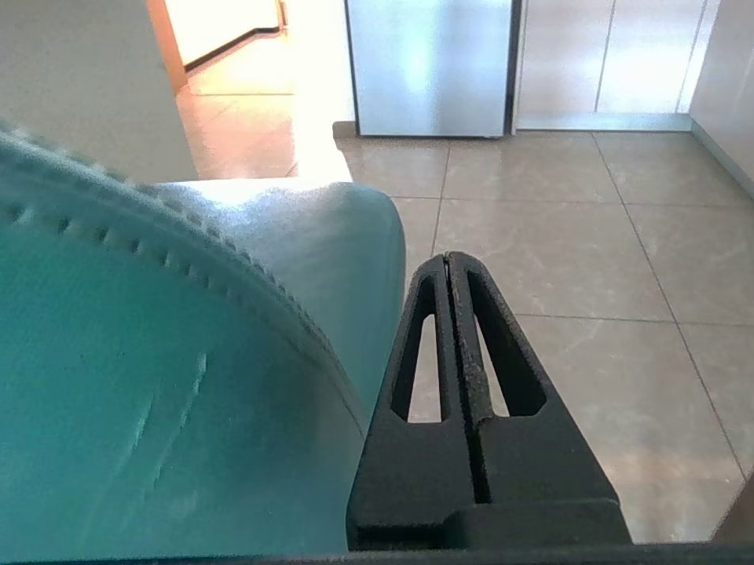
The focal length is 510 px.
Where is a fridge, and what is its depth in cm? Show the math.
Location: (430, 45)
Edges: (352, 68), (513, 68)
Size in the image = 513 - 352 = 161 px
True size ~ 65.1 cm
Depth = focal length * true size / size in the image = 510 * 65.1 / 161 = 206.2 cm
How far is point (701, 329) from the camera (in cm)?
119.8
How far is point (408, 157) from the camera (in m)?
2.049
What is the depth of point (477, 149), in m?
2.078
